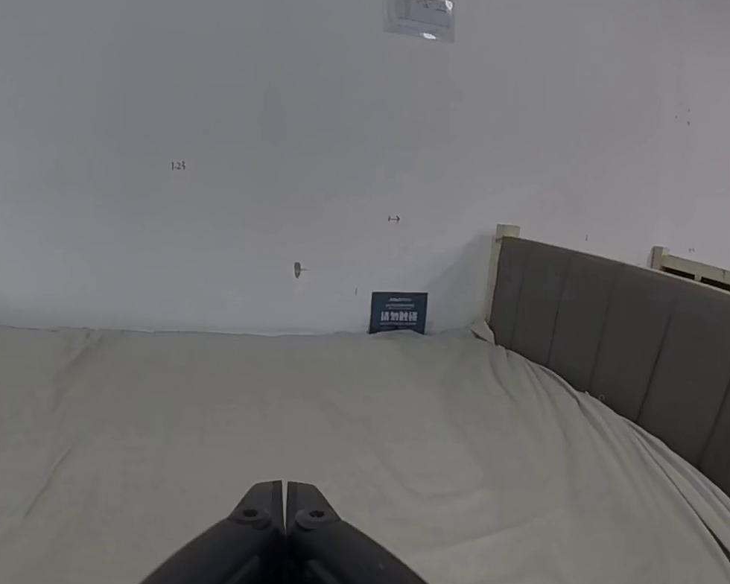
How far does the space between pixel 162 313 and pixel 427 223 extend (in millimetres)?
814

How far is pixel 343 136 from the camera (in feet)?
3.69

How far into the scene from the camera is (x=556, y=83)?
4.095 ft

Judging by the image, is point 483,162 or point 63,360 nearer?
point 63,360

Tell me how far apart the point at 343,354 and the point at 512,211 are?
2.372 ft

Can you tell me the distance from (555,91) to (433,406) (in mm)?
1132

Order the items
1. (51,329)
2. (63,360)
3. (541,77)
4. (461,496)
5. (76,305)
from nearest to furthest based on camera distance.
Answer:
(461,496), (63,360), (51,329), (76,305), (541,77)

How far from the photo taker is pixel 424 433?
0.67 m

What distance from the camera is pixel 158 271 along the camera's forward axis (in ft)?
3.51

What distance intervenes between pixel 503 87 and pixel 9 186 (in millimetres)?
1530

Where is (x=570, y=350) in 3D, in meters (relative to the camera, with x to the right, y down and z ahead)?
(0.457, 0.123, 0.867)

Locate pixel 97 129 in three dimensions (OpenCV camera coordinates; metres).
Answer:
(-0.713, -0.457, 0.943)

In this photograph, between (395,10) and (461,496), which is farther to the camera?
(395,10)

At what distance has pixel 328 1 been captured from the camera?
102.4 cm

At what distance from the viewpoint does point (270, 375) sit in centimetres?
85.7

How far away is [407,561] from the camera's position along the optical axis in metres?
0.41

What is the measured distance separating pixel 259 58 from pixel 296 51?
105mm

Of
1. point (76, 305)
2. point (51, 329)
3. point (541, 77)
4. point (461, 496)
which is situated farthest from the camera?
point (541, 77)

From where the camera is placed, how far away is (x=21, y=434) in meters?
0.48

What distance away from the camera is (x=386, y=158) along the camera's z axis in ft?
3.83

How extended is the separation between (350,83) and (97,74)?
28.16 inches

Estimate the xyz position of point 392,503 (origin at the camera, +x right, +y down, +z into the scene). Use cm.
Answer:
(4.4, 27.1, 50.5)

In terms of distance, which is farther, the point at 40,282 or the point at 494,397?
the point at 40,282
